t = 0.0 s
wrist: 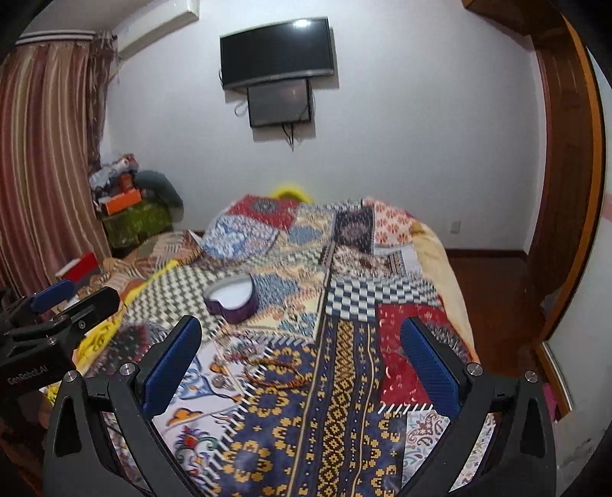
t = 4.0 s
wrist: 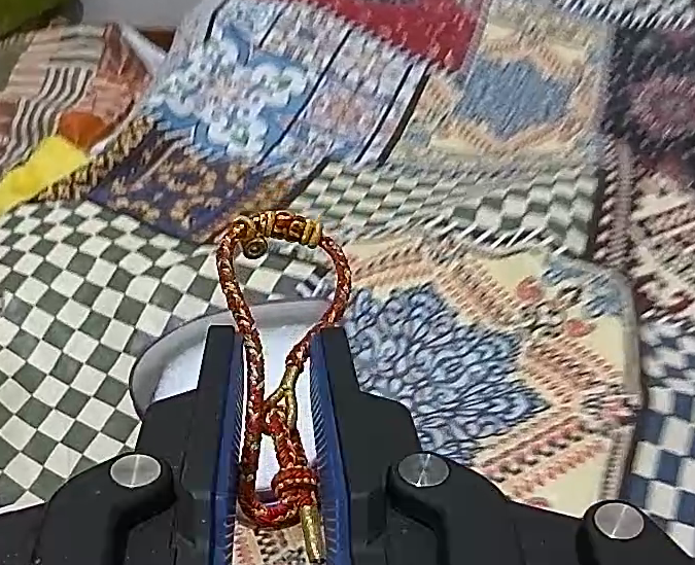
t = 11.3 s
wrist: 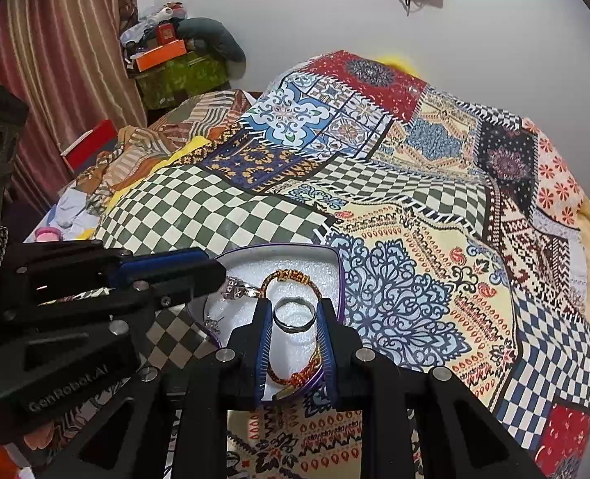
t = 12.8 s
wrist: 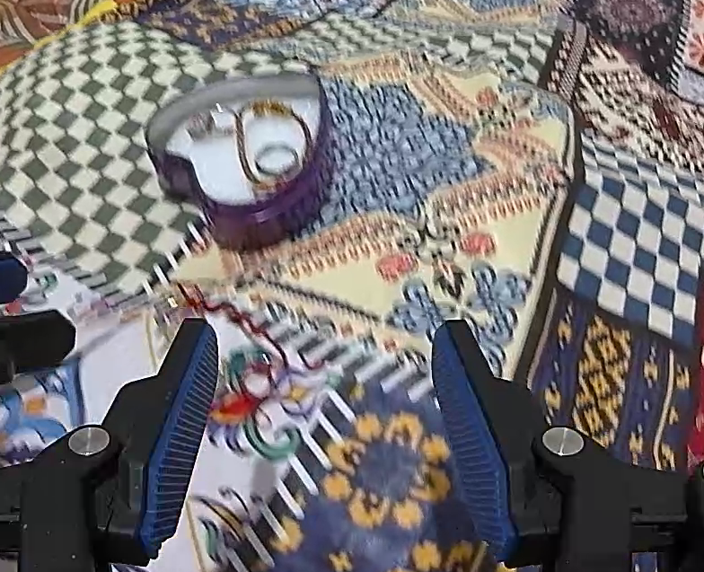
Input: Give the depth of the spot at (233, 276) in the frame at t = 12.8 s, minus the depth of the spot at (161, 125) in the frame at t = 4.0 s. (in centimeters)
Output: -23.6 cm.
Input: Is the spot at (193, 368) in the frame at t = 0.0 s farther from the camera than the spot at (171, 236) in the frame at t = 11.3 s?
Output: Yep.
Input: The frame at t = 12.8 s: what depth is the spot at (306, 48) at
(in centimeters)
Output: 37.6 cm.
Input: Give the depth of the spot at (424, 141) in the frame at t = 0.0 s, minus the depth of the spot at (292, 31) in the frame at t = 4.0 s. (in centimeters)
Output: 69.9 cm.
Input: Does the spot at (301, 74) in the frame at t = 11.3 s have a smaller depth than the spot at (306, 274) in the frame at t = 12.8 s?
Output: Nope.
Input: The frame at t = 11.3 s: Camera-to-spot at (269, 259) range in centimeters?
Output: 16.2 cm.
